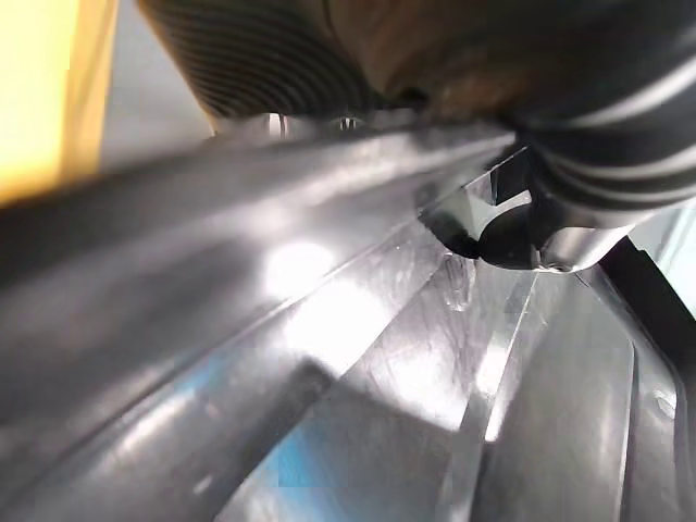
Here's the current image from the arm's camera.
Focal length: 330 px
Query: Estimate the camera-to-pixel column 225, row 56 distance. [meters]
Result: 0.066
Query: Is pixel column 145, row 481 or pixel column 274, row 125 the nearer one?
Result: pixel column 145, row 481
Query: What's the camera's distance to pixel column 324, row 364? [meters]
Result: 0.079
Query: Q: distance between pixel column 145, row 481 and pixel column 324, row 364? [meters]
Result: 0.039
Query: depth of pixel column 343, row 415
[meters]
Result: 0.083
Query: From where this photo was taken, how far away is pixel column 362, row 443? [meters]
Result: 0.084
